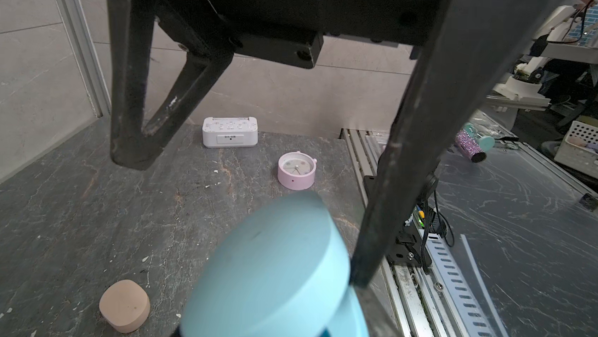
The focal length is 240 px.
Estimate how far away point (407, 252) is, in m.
0.40
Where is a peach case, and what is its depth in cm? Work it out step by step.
Location: (124, 305)
Edges: (107, 288), (143, 323)
Span in the image = √((143 - 107)² + (323 - 288)²) = 50 px
Actual span ≈ 6.2 cm
Depth = focal length · actual span / span in the image = 240 · 6.2 / 50 = 29.8 cm
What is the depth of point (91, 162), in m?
0.53
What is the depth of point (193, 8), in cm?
10.3
